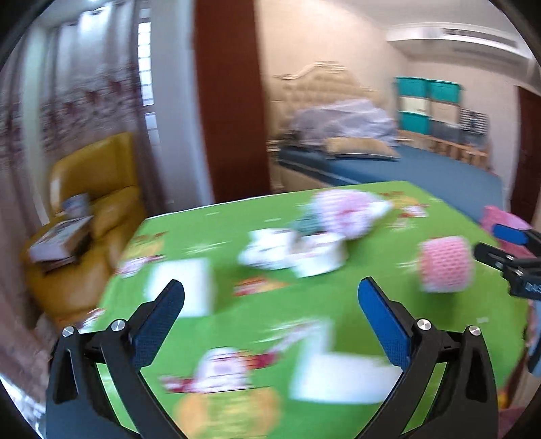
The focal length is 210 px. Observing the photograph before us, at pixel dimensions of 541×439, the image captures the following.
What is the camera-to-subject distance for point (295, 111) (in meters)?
1.904

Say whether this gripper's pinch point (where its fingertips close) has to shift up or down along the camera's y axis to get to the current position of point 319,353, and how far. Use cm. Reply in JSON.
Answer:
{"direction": "down", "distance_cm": 10.0}

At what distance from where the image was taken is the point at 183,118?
1.229 m

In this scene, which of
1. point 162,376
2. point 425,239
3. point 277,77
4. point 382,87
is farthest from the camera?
point 382,87

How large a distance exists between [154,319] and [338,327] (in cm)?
19.7

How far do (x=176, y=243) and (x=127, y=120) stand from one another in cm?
154.6

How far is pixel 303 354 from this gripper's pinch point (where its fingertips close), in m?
0.117

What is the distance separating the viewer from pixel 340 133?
65.55 inches

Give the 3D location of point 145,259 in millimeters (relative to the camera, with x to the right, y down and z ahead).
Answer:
(-241, 70, 342)

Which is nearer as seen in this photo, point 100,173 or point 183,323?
point 183,323

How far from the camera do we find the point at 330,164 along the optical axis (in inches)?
53.96

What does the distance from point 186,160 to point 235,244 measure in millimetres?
1250

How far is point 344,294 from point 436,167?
5.215 ft

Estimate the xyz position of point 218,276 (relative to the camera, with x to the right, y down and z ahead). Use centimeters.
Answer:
(-8.0, 8.1, 29.7)

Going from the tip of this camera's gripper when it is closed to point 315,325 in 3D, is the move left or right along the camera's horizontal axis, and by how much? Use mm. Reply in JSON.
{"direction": "right", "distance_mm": 49}

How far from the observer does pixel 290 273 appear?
0.293 metres

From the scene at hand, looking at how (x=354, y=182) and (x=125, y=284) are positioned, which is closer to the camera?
(x=125, y=284)

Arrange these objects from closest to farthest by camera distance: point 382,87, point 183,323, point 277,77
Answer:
1. point 183,323
2. point 277,77
3. point 382,87

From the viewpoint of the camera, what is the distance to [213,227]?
42.5 centimetres

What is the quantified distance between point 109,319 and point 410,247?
1.663 feet

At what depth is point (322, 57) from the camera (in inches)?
73.57

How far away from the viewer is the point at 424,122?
94.38 inches

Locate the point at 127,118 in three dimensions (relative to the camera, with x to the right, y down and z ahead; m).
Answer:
(-1.158, -0.835, 1.216)

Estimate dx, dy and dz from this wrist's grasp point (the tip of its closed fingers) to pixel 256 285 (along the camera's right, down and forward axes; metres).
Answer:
(-0.021, 0.051, 0.145)

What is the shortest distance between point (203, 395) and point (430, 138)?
375.0 centimetres

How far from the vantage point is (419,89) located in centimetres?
220.0
